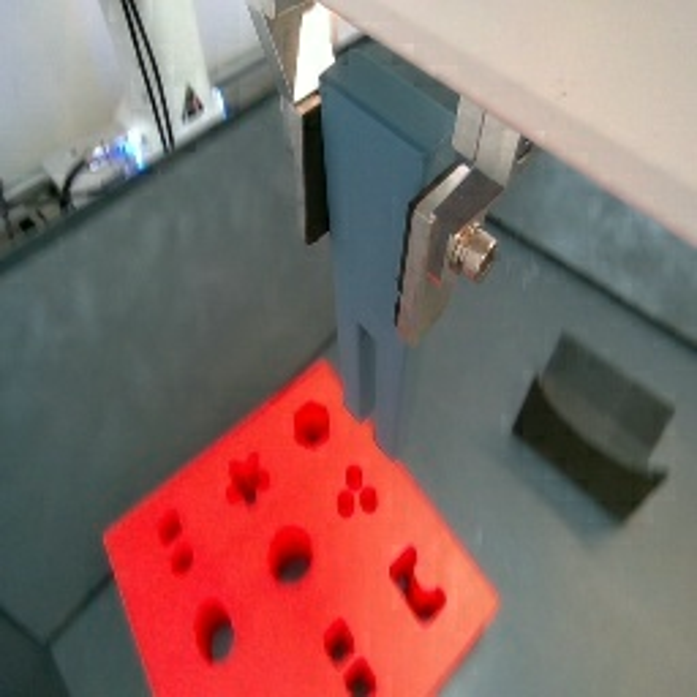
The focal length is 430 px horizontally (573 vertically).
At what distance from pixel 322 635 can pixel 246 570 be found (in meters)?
0.072

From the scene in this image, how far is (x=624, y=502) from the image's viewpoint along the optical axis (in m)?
0.393

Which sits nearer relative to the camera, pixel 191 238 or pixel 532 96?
pixel 532 96

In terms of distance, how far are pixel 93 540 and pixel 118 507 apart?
2.8 cm

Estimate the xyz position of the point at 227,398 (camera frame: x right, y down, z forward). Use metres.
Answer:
(-0.118, 0.037, 0.445)

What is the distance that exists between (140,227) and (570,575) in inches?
18.37

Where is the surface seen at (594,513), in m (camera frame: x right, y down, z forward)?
(0.248, 0.118, 0.412)

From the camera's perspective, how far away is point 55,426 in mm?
363

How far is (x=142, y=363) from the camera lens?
1.316 ft

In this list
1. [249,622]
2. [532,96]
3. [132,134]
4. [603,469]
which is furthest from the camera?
[132,134]

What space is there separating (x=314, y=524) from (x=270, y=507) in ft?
0.129

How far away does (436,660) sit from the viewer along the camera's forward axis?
30.7 cm

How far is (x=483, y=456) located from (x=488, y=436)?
20 millimetres

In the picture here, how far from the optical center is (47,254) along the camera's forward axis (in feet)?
1.191

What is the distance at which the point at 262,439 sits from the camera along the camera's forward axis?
1.304ft

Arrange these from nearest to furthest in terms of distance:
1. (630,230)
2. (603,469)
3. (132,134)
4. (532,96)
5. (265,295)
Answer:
(532,96), (603,469), (265,295), (630,230), (132,134)

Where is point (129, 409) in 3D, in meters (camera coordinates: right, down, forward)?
(-0.196, 0.041, 0.395)

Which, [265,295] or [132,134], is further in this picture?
[132,134]

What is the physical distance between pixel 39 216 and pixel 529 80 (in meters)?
0.744

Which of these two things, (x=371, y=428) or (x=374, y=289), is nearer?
(x=374, y=289)

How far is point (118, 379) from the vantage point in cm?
38.9

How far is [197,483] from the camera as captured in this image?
0.376 meters

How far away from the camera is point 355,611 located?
324 millimetres
